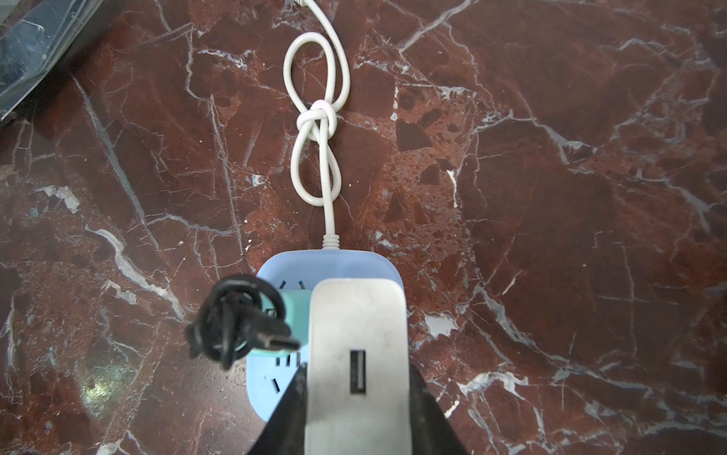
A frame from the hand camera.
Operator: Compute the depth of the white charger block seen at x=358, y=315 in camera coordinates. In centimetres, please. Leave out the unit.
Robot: 8.4
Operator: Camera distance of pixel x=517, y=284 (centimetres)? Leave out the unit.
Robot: 17.1
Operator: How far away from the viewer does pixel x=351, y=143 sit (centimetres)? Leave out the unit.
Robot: 20.4
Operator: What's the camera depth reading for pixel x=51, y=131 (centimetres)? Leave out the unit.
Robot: 24.9
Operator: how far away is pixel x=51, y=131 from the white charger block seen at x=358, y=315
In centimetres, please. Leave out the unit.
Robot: 36.0
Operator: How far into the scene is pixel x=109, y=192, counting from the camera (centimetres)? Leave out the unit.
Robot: 22.8
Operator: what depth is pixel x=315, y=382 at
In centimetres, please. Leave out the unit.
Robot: 8.0
